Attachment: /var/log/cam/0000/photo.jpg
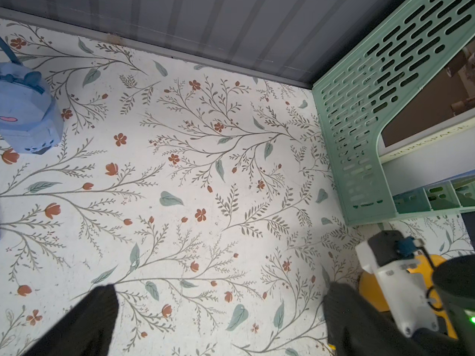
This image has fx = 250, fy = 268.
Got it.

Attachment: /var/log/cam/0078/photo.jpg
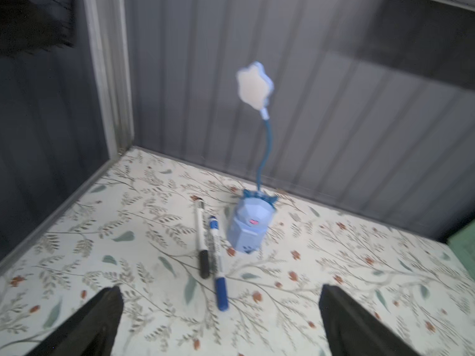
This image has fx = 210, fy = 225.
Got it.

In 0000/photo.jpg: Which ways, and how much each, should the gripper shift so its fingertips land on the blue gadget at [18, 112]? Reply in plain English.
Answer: 7.0 inches left, 0.7 inches up and 6.1 inches forward, relative to the hand.
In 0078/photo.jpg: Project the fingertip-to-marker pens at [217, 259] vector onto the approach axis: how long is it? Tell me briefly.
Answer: 6.6 inches along the approach axis.
